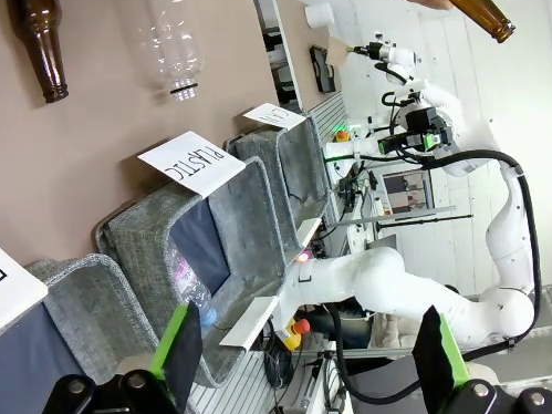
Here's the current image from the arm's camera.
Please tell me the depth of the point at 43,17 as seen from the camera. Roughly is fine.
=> 32 centimetres
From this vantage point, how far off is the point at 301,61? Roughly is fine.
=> 188 centimetres
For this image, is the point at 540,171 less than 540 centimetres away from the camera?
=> yep
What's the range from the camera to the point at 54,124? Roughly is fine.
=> 38 centimetres
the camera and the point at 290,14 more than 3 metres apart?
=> nope
